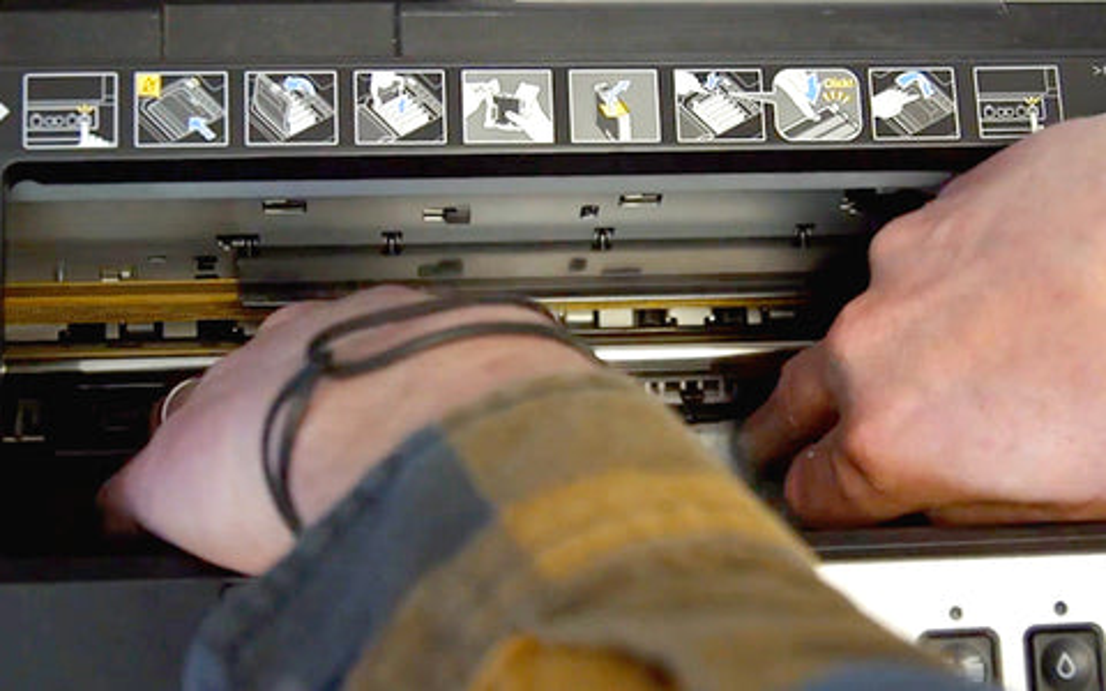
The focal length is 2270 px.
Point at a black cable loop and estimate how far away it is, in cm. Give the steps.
Pixel: (369, 365)
Endpoints: (261, 441), (521, 298)
Apparent size = √((521 − 261)² + (441 − 298)²) = 297 px
Physical size ≈ 6.8 cm
Distance = focal length × physical size / apparent size = 2270 × 6.8 / 297 = 52.0 cm
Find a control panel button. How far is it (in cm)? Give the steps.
Pixel: (966, 652)
Endpoints: (922, 634), (996, 666)
Apparent size = √((996 − 922)² + (666 − 634)²) = 81 px
Physical size ≈ 2.3 cm
Distance = focal length × physical size / apparent size = 2270 × 2.3 / 81 = 64.5 cm
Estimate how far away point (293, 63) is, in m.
0.701
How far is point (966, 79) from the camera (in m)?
0.731
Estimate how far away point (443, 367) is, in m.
0.499
